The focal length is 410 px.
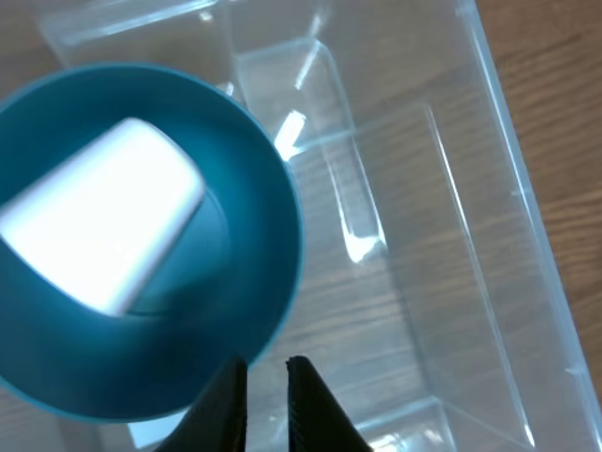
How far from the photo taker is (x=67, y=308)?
0.748ft

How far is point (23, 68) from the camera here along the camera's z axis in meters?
0.266

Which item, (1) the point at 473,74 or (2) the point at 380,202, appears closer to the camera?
(1) the point at 473,74

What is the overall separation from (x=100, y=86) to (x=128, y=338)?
145mm

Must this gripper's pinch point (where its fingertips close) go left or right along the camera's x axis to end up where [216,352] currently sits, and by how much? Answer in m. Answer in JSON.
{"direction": "left", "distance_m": 0.041}

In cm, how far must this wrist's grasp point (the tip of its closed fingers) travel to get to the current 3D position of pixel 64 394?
15.5

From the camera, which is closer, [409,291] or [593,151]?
[409,291]

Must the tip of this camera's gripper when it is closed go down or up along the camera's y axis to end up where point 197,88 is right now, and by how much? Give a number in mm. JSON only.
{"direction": "up", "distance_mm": 99}

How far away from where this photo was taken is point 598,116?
342 millimetres

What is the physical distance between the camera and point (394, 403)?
1.009 ft

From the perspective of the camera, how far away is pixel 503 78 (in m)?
0.328

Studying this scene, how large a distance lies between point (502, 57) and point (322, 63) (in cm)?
14.3

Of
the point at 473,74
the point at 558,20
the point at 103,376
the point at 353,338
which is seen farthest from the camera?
the point at 558,20

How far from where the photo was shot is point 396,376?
1.012 ft

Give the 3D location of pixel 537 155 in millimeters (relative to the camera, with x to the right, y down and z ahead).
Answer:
(184, -56, 332)

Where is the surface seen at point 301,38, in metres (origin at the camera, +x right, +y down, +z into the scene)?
(0.000, -0.138, 0.300)

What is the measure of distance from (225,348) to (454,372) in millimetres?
169

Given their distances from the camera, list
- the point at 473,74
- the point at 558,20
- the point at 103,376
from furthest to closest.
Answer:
the point at 558,20, the point at 103,376, the point at 473,74

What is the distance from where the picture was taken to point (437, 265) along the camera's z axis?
281 mm

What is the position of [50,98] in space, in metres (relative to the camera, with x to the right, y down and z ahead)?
(-0.113, -0.057, 0.174)

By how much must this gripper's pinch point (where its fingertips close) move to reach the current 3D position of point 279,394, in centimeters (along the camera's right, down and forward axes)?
(-0.8, 8.8, 19.7)

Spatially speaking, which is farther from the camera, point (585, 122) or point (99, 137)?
point (585, 122)

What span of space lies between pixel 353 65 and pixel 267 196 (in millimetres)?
139

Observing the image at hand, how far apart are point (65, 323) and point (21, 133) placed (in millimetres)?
108

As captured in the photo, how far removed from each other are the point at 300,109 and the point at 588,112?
234 millimetres

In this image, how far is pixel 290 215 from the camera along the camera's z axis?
210mm

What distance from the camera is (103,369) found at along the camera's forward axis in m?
0.217
